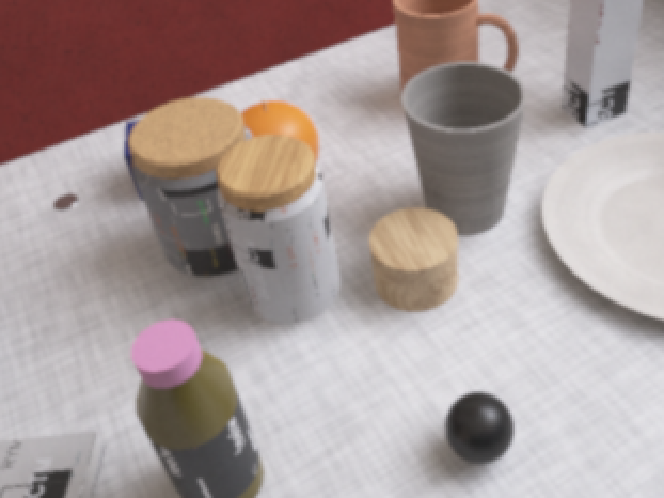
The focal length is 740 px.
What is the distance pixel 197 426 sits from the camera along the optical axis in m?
0.374

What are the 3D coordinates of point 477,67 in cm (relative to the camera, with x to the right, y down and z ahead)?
(10.8, -13.5, 53.6)

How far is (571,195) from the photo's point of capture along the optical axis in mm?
562

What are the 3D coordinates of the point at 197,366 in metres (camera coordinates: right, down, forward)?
(-0.063, 0.055, 0.368)

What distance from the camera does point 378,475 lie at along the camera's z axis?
1.441ft

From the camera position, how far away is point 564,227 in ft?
1.765

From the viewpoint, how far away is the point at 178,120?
1.727ft

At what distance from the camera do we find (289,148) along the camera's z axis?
1.541 ft

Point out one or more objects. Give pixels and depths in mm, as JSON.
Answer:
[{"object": "box", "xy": [607, 1], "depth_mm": 551}, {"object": "jar", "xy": [186, 180], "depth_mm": 503}]

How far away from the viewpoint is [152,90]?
1026 millimetres

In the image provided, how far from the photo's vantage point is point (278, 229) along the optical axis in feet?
1.504
